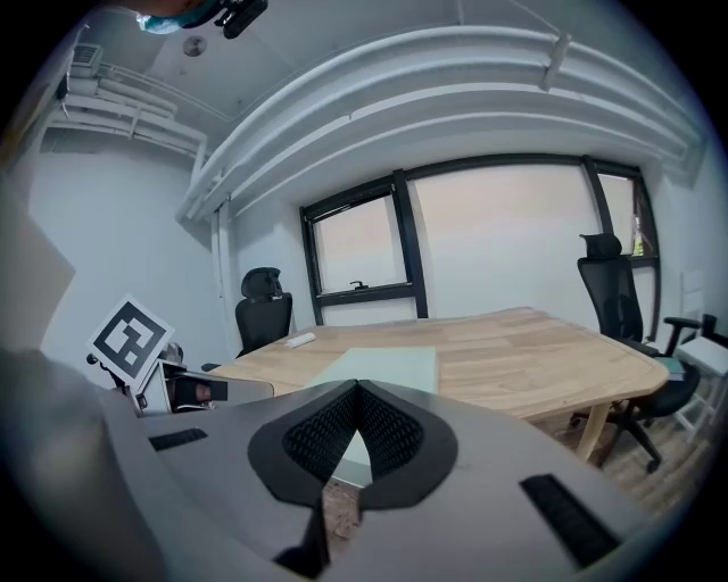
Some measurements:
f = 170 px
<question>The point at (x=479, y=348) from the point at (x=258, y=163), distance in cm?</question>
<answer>160.2cm</answer>
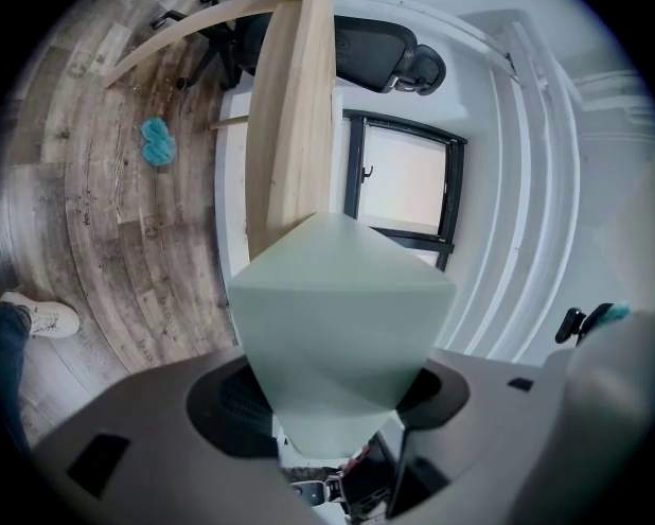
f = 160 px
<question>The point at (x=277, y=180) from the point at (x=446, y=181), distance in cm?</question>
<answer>140.1cm</answer>
